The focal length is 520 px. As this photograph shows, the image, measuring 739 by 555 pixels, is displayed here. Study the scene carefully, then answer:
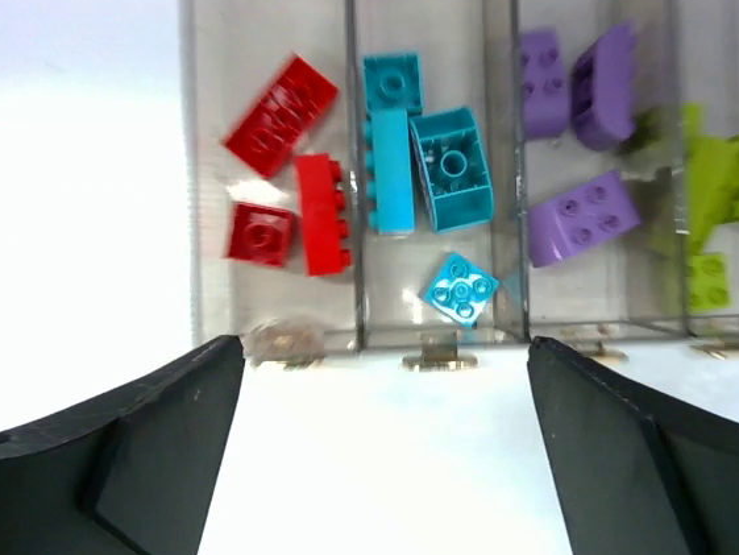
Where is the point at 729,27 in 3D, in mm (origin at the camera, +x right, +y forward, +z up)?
(217, 303, 151)

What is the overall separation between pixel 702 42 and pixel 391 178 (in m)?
0.212

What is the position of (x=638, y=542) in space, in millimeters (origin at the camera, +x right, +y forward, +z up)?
(44, 83, -44)

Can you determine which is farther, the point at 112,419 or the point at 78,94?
the point at 78,94

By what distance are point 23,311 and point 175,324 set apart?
0.090m

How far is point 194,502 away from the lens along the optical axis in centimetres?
11.7

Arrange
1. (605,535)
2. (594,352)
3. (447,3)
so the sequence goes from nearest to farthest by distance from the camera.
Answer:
(605,535)
(594,352)
(447,3)

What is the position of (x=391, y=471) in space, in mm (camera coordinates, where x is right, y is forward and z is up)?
(13, 307, -115)

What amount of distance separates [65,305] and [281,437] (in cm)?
14.8

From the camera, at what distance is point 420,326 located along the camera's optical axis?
1.005ft

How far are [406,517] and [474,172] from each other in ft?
0.669

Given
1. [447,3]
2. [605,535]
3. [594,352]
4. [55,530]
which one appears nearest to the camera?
[55,530]

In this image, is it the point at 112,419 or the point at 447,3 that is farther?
the point at 447,3

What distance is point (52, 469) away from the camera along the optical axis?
0.069 metres

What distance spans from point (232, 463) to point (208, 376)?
205 mm

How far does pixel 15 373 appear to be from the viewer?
12.05 inches

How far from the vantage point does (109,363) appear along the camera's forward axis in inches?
12.05

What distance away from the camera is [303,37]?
0.303m

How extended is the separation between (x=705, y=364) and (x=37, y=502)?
1.131ft

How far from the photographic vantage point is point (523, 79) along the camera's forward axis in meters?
0.283

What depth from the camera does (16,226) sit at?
0.305 m

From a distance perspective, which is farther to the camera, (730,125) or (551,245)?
(730,125)

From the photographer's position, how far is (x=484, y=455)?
0.307m
